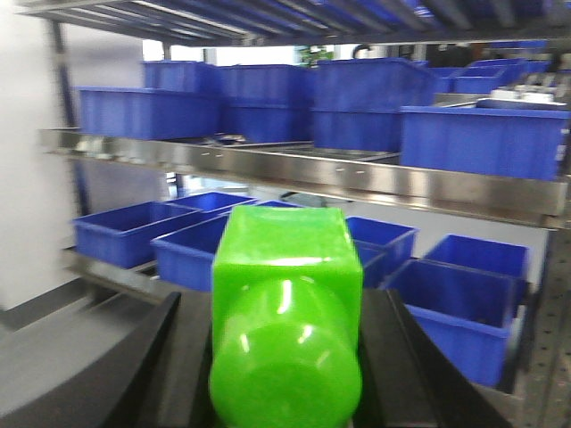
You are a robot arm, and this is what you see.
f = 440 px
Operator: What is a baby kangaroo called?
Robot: A joey
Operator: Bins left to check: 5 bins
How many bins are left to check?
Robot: 5 bins
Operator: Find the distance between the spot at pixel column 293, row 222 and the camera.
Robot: 114 millimeters
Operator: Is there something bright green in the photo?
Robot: Yes, there is something bright green near the bottom centre.
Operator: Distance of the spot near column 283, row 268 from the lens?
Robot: 93 millimeters
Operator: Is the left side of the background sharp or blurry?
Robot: Blurry
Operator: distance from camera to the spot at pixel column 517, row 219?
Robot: 977 millimeters
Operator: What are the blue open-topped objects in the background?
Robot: Storage bins
